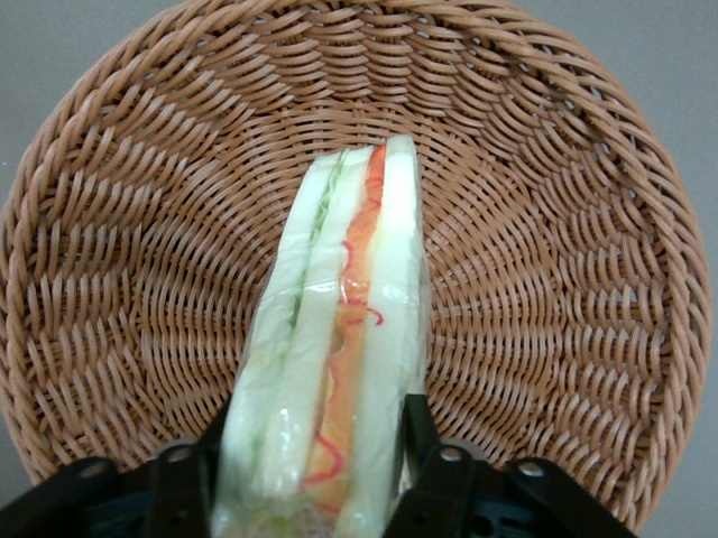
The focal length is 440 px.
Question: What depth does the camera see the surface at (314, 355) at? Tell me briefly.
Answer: Roughly 13.9 centimeters from the viewpoint.

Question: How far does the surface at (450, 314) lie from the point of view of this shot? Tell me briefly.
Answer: 21.5 centimeters from the camera.

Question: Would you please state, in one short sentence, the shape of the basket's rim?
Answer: The basket's rim is round.

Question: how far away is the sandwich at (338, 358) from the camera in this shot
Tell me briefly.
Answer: Estimated at 13.8 centimeters.

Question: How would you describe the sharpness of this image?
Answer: Slightly soft and grainy

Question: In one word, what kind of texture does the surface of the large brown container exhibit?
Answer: Woven

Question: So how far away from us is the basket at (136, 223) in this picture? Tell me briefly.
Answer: About 21.1 centimeters.

